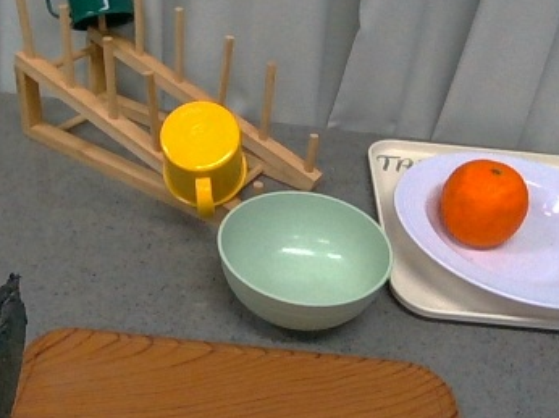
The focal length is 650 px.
Question: For my lab report, what is the width of the green bowl in centimetres?
Answer: 13.1 cm

Question: the depth at the green bowl in centimetres?
Answer: 55.2 cm

